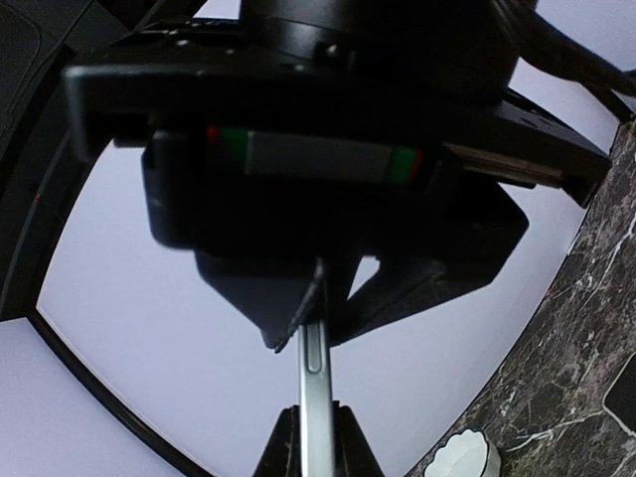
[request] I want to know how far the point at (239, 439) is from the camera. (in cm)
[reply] 61.8 cm
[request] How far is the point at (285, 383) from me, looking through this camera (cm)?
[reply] 60.7 cm
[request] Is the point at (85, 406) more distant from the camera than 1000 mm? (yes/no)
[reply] no
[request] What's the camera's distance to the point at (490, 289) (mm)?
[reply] 554 mm
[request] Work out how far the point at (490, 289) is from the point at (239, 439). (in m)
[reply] 0.577 m
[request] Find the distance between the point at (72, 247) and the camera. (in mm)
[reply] 686 mm
